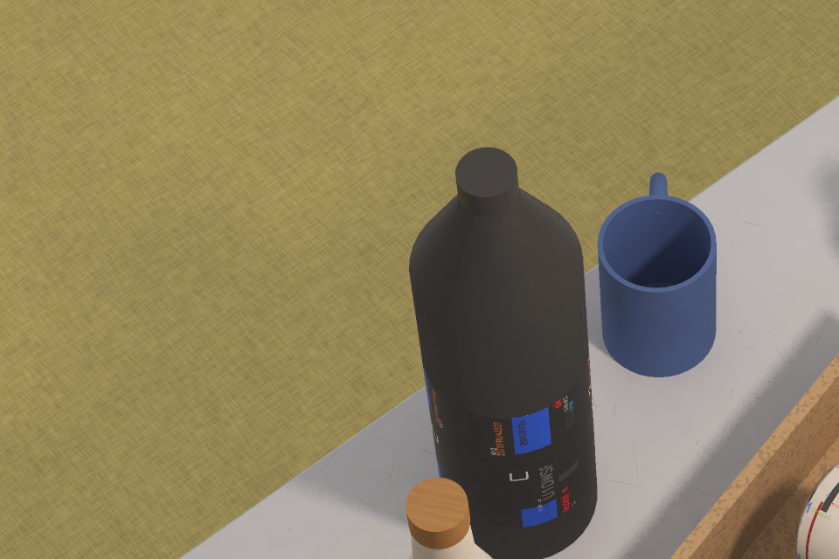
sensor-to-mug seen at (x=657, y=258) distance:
5.7 feet
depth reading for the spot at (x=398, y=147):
8.5 feet
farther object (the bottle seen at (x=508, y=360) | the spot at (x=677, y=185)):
The spot at (x=677, y=185)
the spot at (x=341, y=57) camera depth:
8.7 feet
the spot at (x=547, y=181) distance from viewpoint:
8.4 feet
